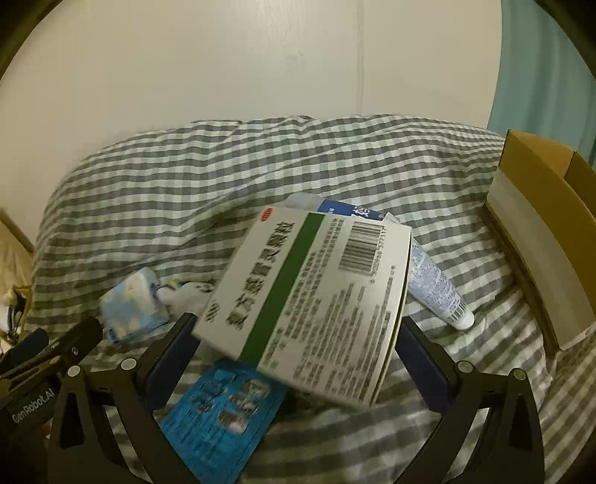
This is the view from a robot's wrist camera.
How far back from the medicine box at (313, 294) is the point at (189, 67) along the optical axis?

4.8 in.

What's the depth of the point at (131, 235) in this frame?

7.5 in.

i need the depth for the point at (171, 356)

2.9 in.

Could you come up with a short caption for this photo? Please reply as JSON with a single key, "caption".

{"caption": "A white box with a green stripe between two dark gripper fingers, with other small items around it"}

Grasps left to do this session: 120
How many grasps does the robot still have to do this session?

It still has 120 grasps to do this session.

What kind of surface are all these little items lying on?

They are lying on a rumpled checked cloth.

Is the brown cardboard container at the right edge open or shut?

It is open at the top.

